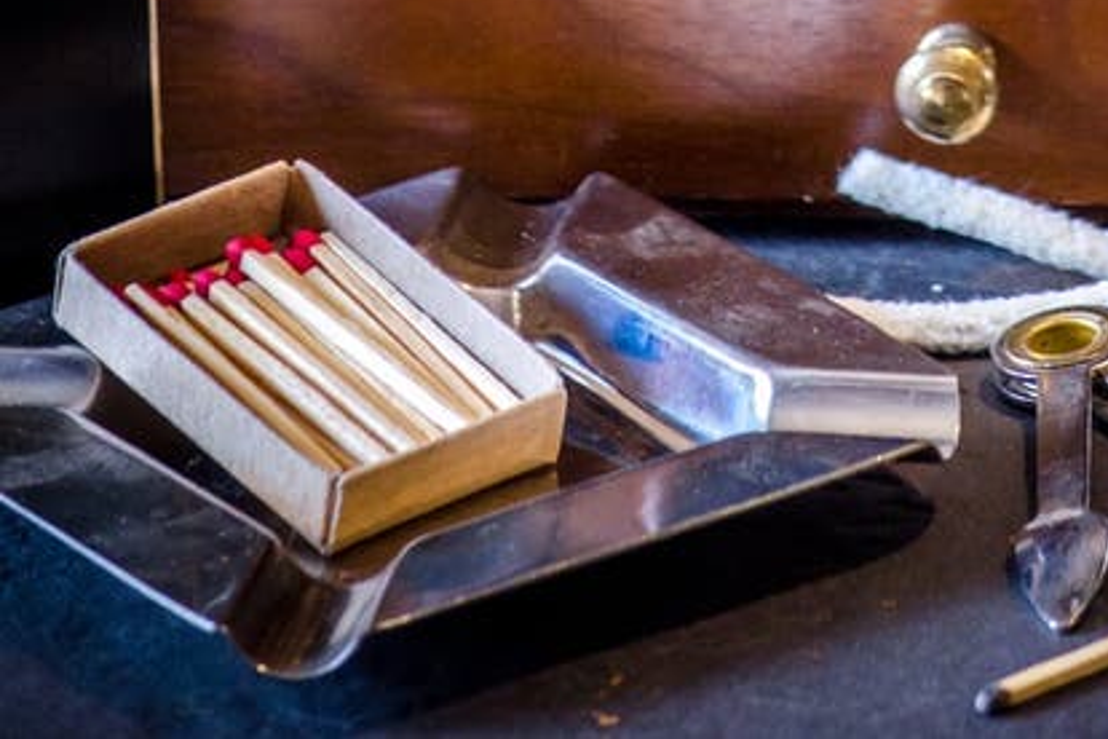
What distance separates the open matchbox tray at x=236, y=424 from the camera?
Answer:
Roughly 0.582 m.
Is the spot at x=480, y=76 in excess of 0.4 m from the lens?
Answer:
Yes.
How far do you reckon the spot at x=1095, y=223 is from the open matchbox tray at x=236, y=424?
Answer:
Roughly 0.115 m.
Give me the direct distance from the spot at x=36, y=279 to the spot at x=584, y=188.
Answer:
Roughly 0.061 m.
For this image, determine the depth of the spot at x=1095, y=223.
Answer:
Roughly 0.653 m.
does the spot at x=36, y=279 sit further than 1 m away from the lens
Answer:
No.
